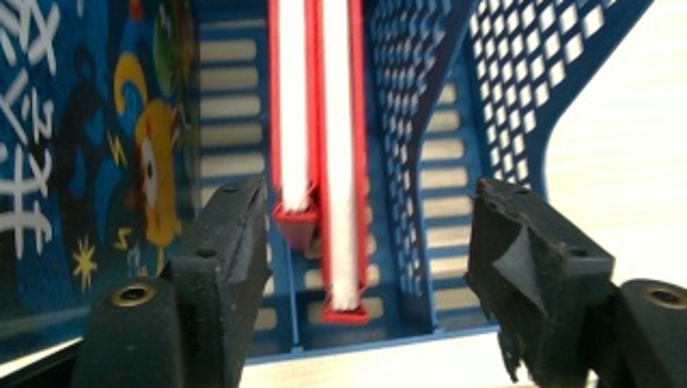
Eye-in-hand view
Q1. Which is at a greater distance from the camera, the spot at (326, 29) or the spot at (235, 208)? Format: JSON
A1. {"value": "spot at (326, 29)"}

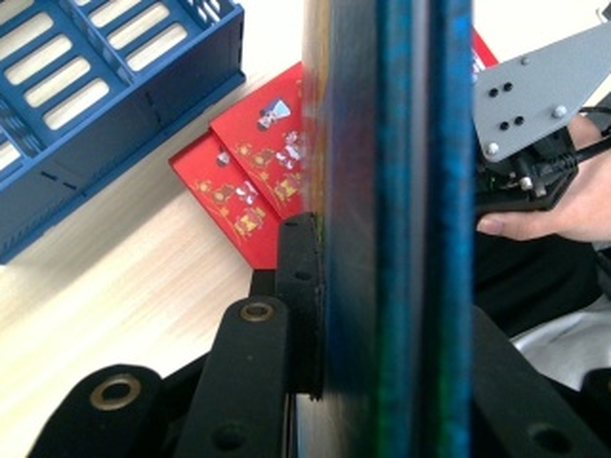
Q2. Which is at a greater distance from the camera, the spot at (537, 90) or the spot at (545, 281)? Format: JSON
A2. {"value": "spot at (545, 281)"}

